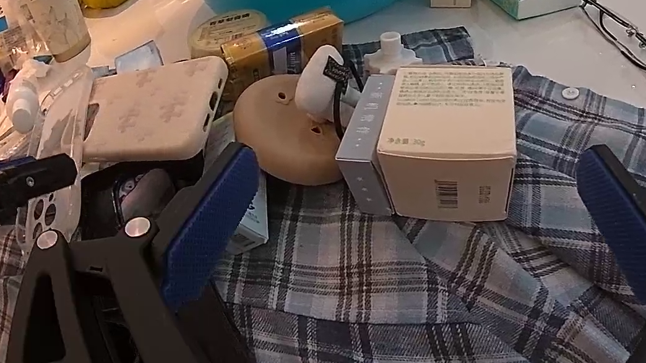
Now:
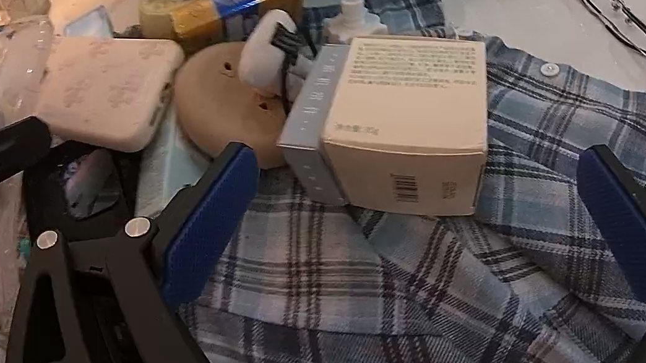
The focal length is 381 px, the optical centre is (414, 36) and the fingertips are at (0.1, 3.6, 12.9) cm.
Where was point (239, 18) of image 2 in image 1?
[284, 51]
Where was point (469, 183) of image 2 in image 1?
[502, 187]
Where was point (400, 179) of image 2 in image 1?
[442, 185]
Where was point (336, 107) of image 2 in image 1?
[387, 125]
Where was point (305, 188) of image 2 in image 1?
[355, 201]
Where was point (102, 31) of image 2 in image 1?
[153, 64]
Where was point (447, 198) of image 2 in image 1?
[482, 203]
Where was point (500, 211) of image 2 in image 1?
[529, 215]
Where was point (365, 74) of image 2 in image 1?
[410, 97]
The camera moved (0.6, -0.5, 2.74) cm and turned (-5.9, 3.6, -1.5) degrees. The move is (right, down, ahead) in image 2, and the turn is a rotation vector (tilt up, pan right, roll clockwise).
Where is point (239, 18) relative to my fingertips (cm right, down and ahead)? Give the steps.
In image 1: (284, 51)
Lens distortion: too large to triangulate
Estimated depth ≈ 20.4 cm
Right of the camera ≈ -10.1 cm
Down from the camera ≈ -1.1 cm
Offset = (right, down, depth) - fingertips = (-10.1, -1.1, 20.4) - (0.1, 3.6, 12.9) = (-10.2, -4.7, 7.5) cm
If I closed now, would that point be between the fingertips? no
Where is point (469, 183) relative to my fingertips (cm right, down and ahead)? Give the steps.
In image 1: (502, 187)
Lens distortion: too large to triangulate
Estimated depth ≈ 13.6 cm
Right of the camera ≈ 2.1 cm
Down from the camera ≈ 5.6 cm
Offset = (right, down, depth) - fingertips = (2.1, 5.6, 13.6) - (0.1, 3.6, 12.9) = (2.0, 2.0, 0.7) cm
If I closed now, would that point be between the fingertips? no
